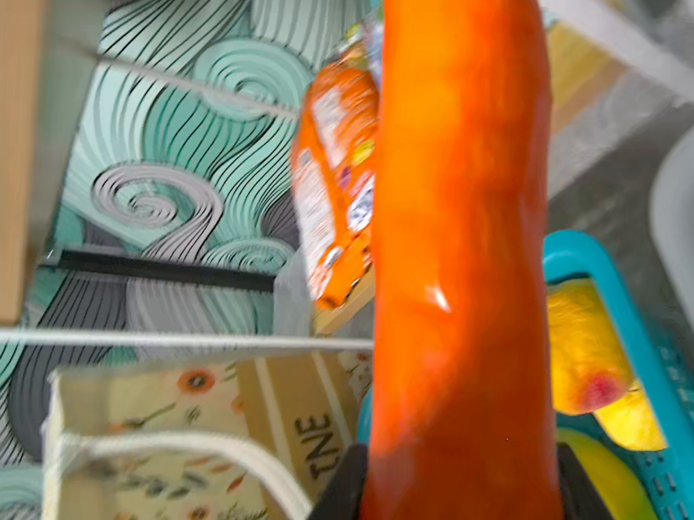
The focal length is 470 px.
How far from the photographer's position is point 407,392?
0.072m

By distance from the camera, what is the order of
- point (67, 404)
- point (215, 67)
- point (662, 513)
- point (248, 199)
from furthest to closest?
point (248, 199) → point (215, 67) → point (67, 404) → point (662, 513)

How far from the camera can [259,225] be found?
900mm

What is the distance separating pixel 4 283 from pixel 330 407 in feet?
0.857

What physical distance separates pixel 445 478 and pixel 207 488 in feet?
1.076

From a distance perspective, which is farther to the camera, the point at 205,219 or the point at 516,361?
the point at 205,219

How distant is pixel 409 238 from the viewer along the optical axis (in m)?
0.072

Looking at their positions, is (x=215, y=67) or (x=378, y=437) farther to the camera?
(x=215, y=67)

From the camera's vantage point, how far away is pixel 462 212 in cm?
6.8

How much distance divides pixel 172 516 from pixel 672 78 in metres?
0.363

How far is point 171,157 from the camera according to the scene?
743 millimetres

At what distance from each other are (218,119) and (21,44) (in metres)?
0.555

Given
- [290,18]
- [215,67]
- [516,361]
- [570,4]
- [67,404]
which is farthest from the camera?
[215,67]

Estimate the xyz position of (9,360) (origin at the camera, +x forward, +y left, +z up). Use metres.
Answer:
(0.844, 0.475, -0.128)

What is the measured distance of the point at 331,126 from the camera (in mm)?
306

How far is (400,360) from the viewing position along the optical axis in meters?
0.073

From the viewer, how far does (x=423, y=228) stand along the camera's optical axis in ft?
0.231

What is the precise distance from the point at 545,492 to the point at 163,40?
0.616 meters

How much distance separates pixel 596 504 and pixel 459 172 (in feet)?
0.178

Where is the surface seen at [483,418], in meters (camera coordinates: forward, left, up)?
(0.067, -0.020, -0.021)

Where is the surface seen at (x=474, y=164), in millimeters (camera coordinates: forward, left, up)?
(67, -19, 13)

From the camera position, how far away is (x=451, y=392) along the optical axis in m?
0.068

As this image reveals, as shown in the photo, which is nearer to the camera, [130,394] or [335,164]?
[335,164]
